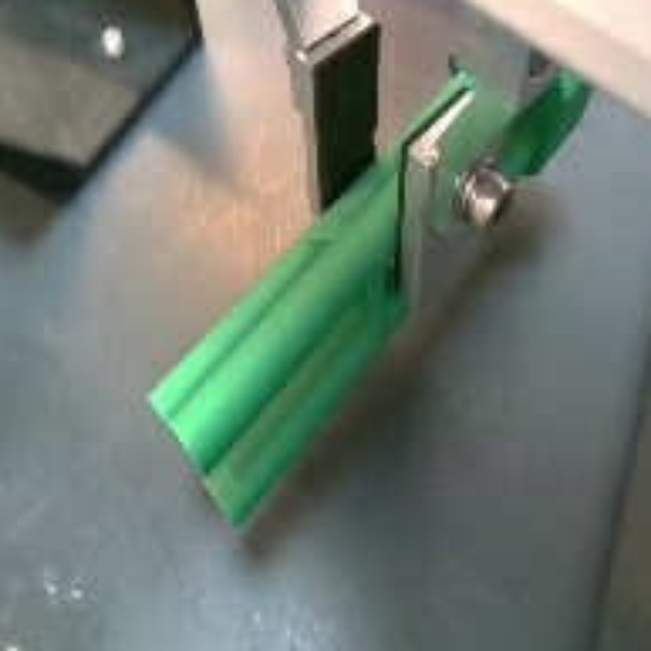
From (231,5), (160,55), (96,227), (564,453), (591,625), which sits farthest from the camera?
(231,5)

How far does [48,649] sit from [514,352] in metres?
0.15

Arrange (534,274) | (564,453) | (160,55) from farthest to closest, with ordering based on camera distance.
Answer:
(160,55)
(534,274)
(564,453)

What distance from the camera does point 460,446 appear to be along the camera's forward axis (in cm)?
15.4

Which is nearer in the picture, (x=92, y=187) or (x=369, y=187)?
(x=369, y=187)

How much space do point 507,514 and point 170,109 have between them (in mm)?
179

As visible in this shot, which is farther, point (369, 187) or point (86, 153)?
point (86, 153)

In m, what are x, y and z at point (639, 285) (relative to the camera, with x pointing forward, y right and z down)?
(0.175, 0.108, -0.011)

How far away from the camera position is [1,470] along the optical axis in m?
0.16

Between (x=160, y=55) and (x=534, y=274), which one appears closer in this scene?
(x=534, y=274)

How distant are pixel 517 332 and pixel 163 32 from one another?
0.18 m

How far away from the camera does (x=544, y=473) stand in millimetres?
149

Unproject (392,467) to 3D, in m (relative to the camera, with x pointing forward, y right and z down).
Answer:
(0.153, 0.020, 0.031)

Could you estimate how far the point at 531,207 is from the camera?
0.630ft

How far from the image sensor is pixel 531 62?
0.10m

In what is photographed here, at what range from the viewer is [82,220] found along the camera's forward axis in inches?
7.97

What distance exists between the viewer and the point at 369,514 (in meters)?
0.15

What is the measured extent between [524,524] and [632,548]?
0.03 metres

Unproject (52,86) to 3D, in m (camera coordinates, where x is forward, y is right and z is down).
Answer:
(0.228, -0.115, -0.076)

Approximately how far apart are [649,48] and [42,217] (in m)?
0.20

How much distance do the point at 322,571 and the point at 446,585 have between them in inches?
1.32

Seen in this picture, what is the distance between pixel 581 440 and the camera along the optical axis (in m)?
0.15

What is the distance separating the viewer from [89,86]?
0.744 feet
